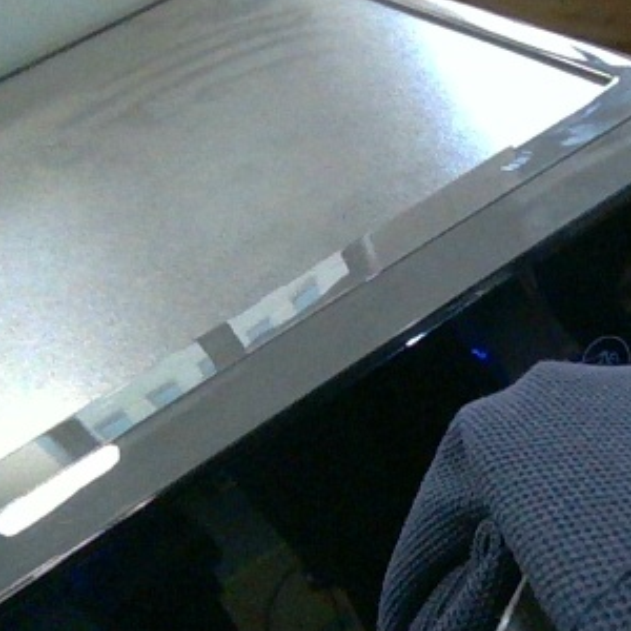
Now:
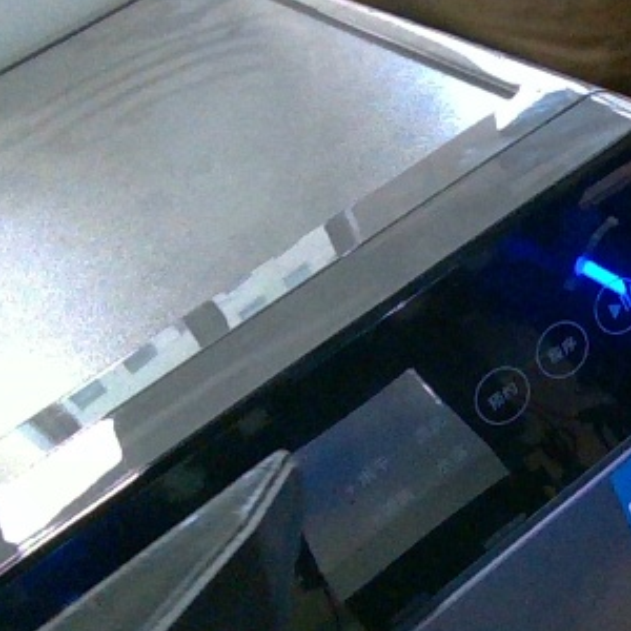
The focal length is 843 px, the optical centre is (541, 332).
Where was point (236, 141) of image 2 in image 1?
[319, 119]
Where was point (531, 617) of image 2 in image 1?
hidden
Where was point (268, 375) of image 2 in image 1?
[396, 330]
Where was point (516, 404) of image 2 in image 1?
hidden
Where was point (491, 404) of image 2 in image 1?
hidden
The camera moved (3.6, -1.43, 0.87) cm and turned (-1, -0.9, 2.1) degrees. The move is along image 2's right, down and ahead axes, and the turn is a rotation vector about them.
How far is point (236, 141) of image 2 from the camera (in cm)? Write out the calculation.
Same point in image 1: (319, 119)
Lens distortion: small
Without the rotation = (319, 119) rotated by (1, 0.9, -2.1) degrees = (324, 112)
Shift in x = 324 - 236 = 88 px
Pixels from centre = 324 - 541 = -217 px
Depth = (focal length * move right - pixels from centre * move ahead) / shift = (843 * 3.6 - (-217) * 0.87) / 88 = (3034.8 - (-188.79)) / 88 = 3223.59 / 88 = 36.6 cm
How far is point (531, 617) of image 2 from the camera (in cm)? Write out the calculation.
Same point in image 1: hidden, so can't triangulate
Estimated depth: about 30.0 cm
